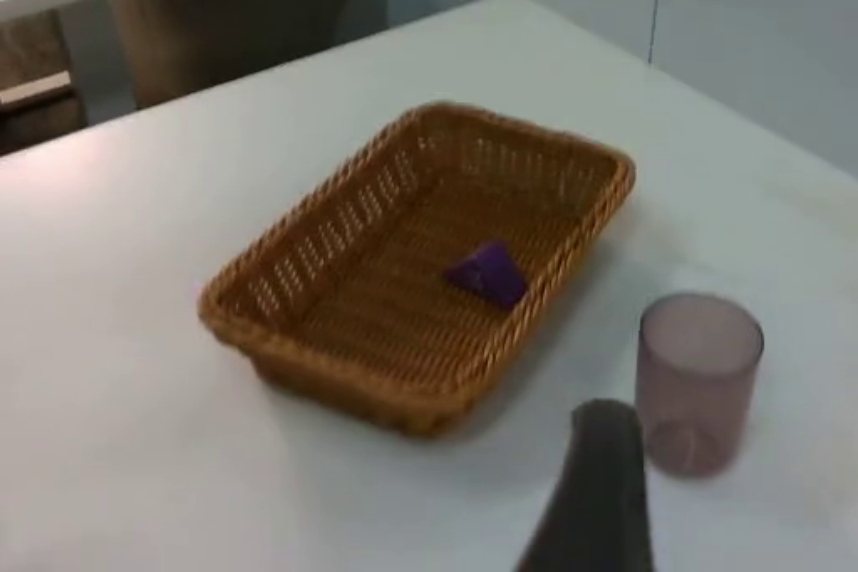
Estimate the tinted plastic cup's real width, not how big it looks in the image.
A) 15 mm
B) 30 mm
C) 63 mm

C) 63 mm

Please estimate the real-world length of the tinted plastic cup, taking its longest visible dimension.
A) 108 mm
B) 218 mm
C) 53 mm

A) 108 mm

